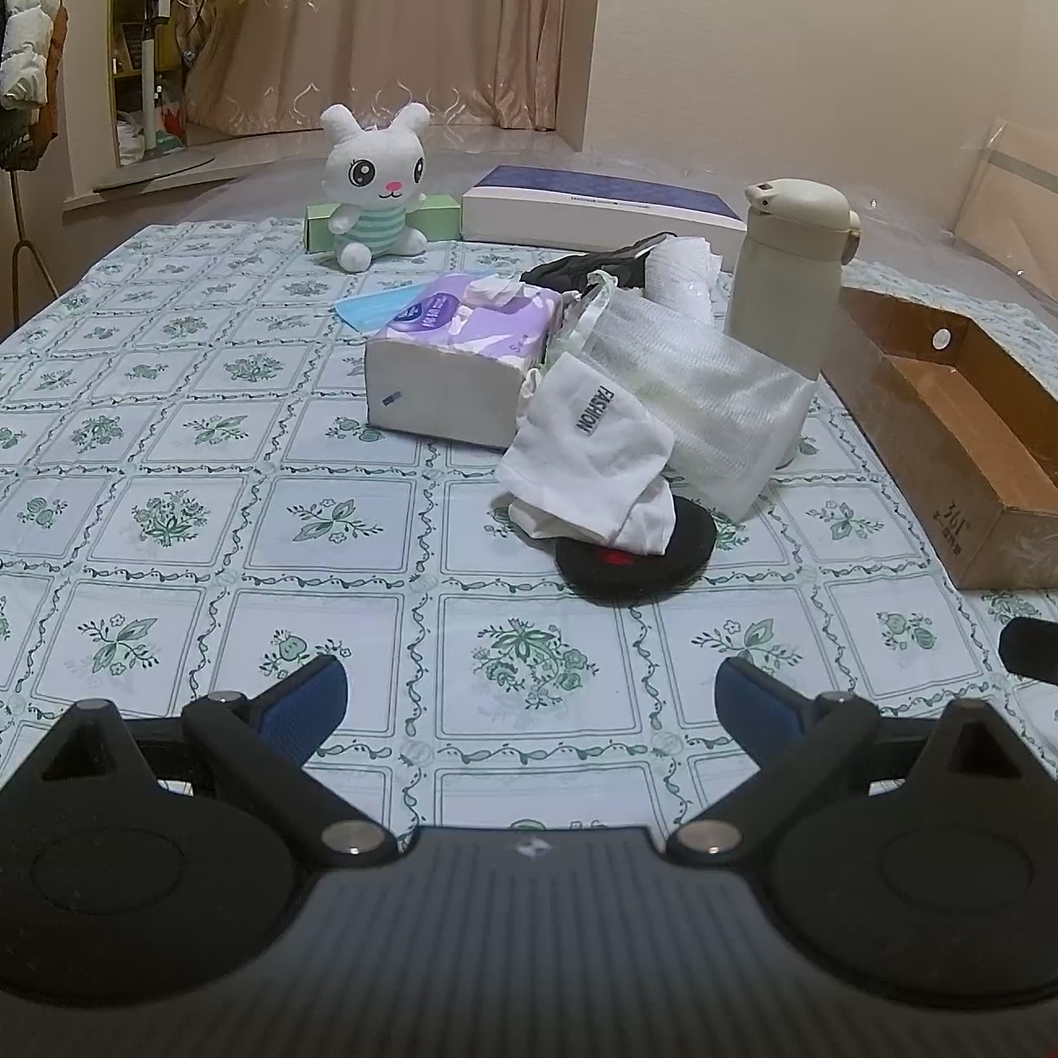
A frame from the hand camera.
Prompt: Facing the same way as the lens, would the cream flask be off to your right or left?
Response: right

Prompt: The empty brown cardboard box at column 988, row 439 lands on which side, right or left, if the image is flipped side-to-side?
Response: left

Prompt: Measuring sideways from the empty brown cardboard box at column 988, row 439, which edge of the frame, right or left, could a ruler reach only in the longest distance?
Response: left

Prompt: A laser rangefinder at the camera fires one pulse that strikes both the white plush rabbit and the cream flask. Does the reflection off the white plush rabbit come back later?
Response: yes

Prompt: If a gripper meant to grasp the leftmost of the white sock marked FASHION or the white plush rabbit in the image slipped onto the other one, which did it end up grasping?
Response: the white sock marked FASHION

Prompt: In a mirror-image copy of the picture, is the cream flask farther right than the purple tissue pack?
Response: no

